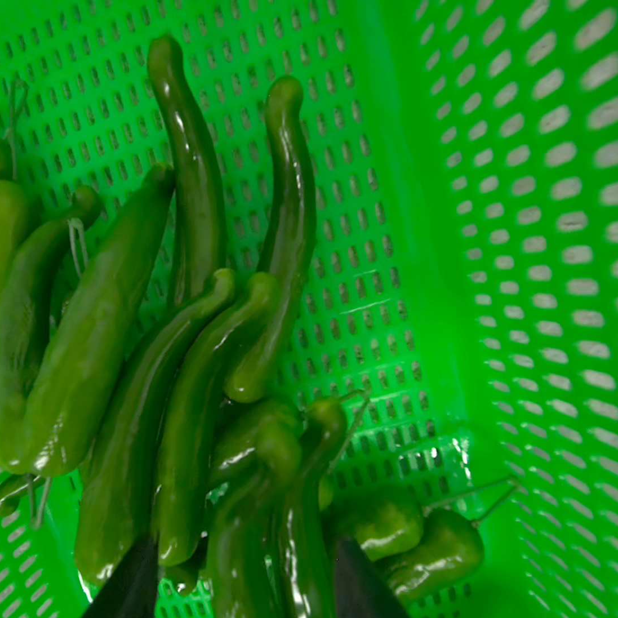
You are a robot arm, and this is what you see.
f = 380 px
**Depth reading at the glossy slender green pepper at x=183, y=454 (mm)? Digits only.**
126

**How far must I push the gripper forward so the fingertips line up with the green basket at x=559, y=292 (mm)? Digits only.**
29

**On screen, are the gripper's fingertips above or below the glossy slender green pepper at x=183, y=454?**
below

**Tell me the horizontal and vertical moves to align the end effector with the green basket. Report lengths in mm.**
right: 76 / up: 54

